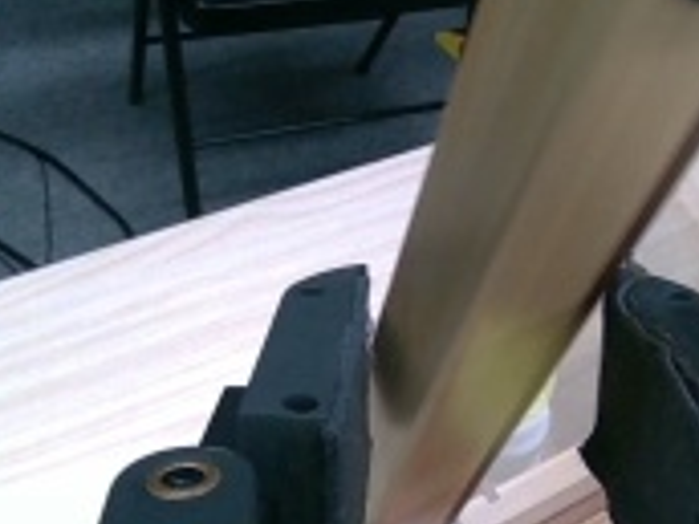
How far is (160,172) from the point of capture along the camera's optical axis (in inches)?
58.01

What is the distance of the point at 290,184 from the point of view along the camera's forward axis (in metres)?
1.482

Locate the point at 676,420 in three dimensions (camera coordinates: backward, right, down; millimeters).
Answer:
(-78, 30, 15)

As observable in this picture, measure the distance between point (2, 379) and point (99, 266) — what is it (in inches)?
2.95

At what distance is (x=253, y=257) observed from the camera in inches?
17.44

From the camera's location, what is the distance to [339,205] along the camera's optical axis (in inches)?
18.82

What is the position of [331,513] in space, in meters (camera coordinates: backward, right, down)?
(-0.076, -0.001, 0.022)

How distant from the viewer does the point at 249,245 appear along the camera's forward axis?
44.9cm

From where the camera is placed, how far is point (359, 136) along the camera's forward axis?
62.90 inches

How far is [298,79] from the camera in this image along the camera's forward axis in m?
1.704

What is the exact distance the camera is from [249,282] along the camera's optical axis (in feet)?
1.417

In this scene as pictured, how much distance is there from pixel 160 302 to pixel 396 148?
1.196 m

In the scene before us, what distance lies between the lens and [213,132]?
156.1 centimetres

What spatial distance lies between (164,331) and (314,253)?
0.285ft

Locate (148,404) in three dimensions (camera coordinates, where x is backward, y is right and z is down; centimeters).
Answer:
(-37.6, -8.3, 6.0)
